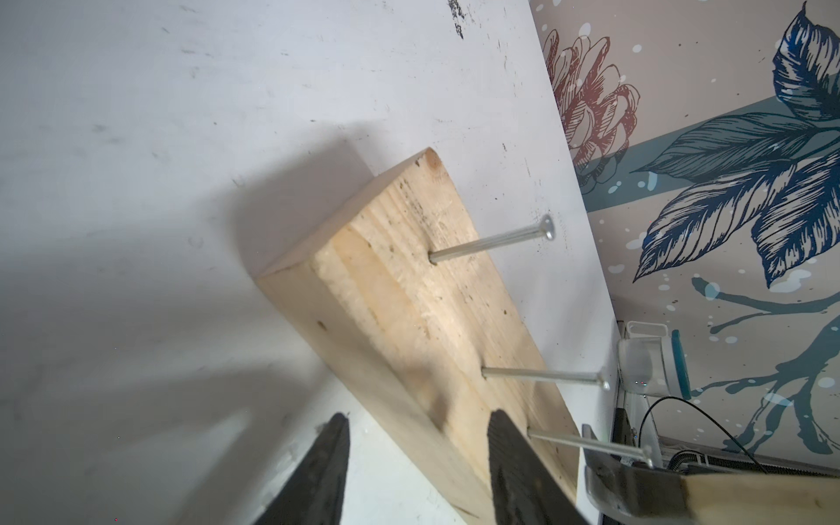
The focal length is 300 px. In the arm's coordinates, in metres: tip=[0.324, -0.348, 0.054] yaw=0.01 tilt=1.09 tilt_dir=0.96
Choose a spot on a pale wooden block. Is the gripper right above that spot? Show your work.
Pale wooden block: at (409, 295)
Going straight down, the gripper lands at: (414, 423)
Gap right in the picture ≈ -0.008 m
Gap up in the picture ≈ 0.038 m
Picture right, in the arm's axes = (cos(yaw), sin(yaw)) = (cos(0.01), sin(0.01)) = (1.000, 0.010)
Picture up, in the arm's axes = (-sin(yaw), cos(yaw)) = (-0.010, 1.000)
Move = gap right * picture right + gap up * picture up = -0.008 * (1.000, 0.010) + 0.038 * (-0.010, 1.000) = (-0.008, 0.038) m
Target = tip + move = (0.324, -0.348) + (-0.008, 0.038) = (0.316, -0.310) m
Distance to move = sqrt((-0.008)^2 + 0.038^2) = 0.039 m
Lined up (within 0.02 m)? 0.039 >= 0.02, so no
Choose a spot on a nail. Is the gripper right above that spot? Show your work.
Nail: at (591, 443)
Going straight down, the gripper lands at: (414, 423)
Gap right in the picture ≈ 0.082 m
Gap up in the picture ≈ -0.014 m
Picture right, in the arm's axes = (cos(yaw), sin(yaw)) = (cos(0.01), sin(0.01)) = (1.000, 0.010)
Picture up, in the arm's axes = (-sin(yaw), cos(yaw)) = (-0.010, 1.000)
Move = gap right * picture right + gap up * picture up = 0.082 * (1.000, 0.010) + (-0.014) * (-0.010, 1.000) = (0.082, -0.013) m
Target = tip + move = (0.324, -0.348) + (0.082, -0.013) = (0.406, -0.361) m
Distance to move = sqrt(0.082^2 + (-0.013)^2) = 0.083 m
Lined up (within 0.02 m)? 0.083 >= 0.02, so no
